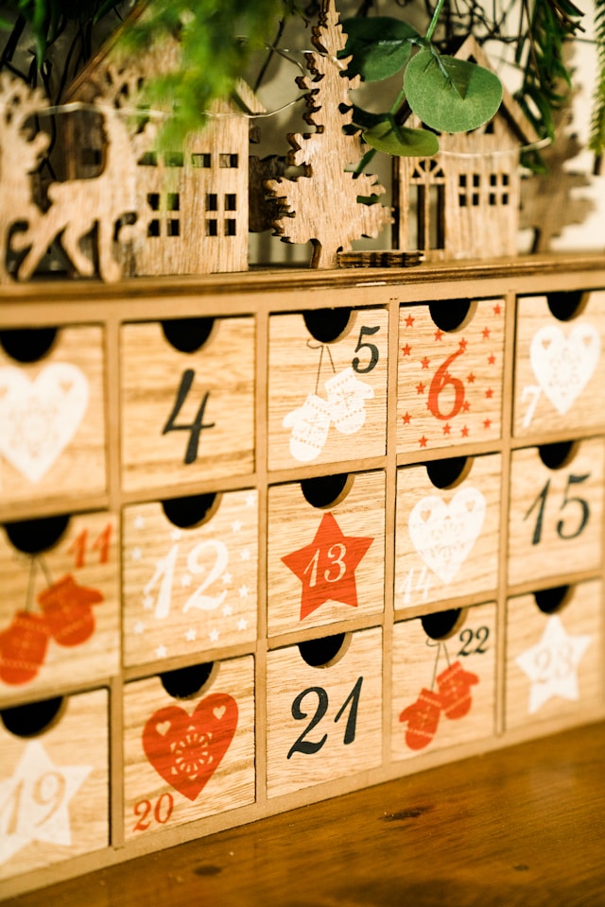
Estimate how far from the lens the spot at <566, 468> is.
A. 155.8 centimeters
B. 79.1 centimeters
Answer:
B
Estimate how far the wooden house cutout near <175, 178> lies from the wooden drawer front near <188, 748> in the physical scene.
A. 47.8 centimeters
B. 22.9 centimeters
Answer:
B
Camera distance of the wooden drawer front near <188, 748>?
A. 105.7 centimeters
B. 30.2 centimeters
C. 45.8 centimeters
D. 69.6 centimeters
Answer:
D
